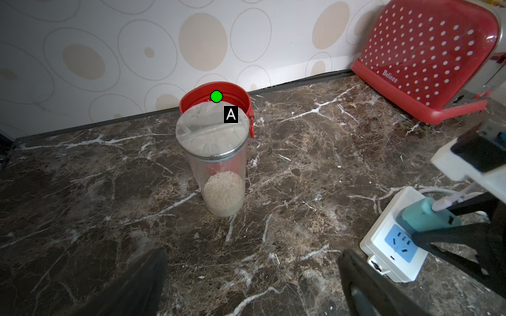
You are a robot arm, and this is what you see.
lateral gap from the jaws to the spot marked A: left 5.5 cm
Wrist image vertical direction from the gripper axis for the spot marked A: up
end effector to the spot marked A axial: 23.3 cm
